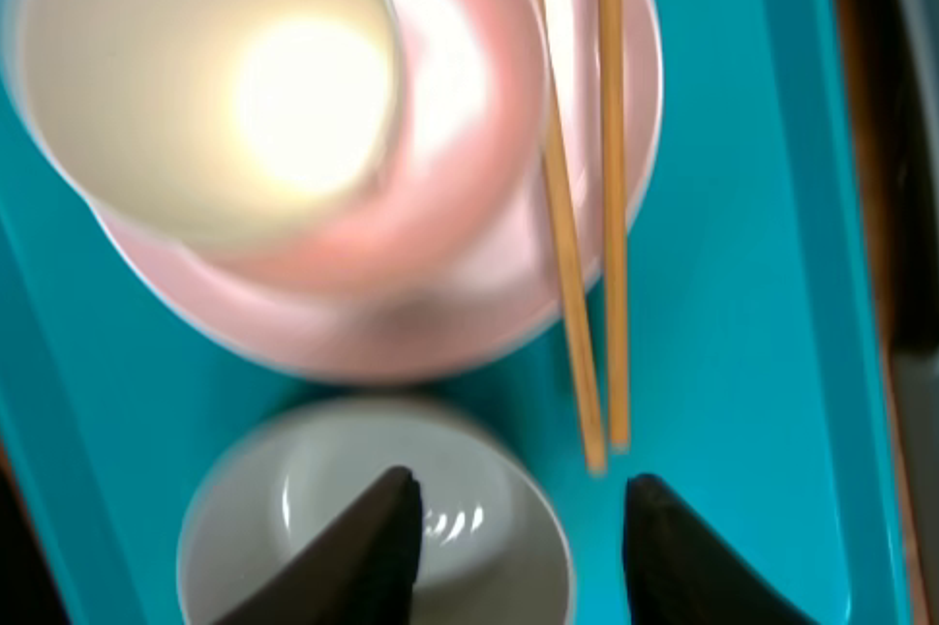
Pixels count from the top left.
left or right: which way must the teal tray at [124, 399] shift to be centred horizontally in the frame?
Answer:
right
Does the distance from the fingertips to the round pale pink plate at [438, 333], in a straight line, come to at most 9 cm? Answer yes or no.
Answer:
no
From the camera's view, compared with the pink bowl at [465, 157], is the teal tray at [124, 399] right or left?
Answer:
left
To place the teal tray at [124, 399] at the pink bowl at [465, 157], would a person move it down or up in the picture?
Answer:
up
